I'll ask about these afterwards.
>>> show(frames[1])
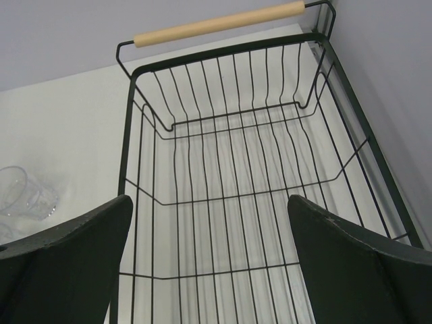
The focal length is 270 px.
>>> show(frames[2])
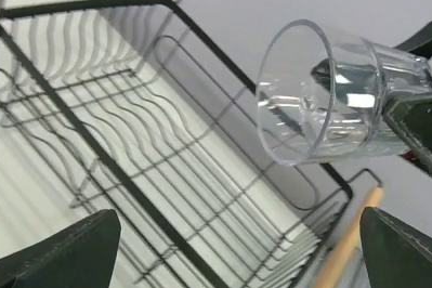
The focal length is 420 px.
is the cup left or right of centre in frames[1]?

Left

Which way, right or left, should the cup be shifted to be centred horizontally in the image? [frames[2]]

Left

